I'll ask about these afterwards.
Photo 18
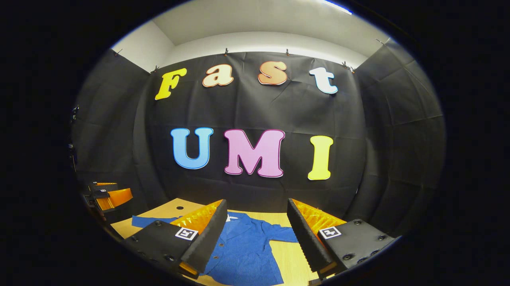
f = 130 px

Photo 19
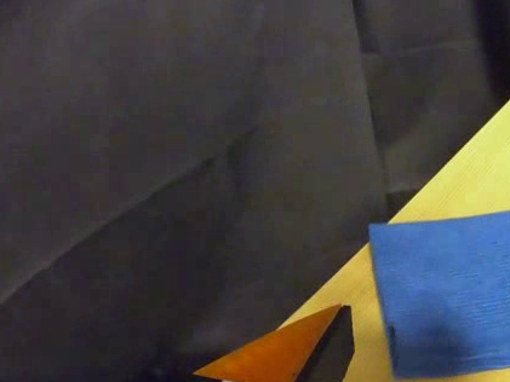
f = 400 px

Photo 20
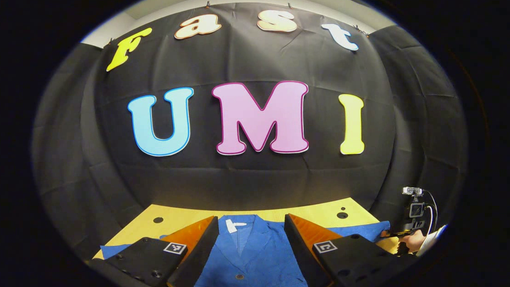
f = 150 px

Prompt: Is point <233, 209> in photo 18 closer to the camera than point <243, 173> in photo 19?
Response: No.

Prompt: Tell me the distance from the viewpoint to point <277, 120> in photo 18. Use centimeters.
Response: 75.4

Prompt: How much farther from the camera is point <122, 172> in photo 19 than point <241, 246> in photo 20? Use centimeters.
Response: 15.5

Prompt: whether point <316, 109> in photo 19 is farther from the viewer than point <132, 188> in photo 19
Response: Yes.

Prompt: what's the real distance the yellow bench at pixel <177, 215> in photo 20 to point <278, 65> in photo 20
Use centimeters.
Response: 89.6

